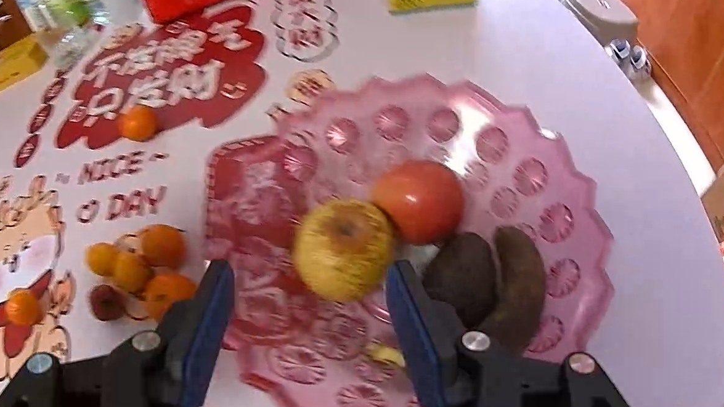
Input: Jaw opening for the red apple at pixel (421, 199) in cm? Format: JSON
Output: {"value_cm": 5.6}
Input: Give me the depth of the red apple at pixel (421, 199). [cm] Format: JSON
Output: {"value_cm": 24.7}
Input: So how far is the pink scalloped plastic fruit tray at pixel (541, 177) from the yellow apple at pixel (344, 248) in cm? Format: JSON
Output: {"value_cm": 16.5}
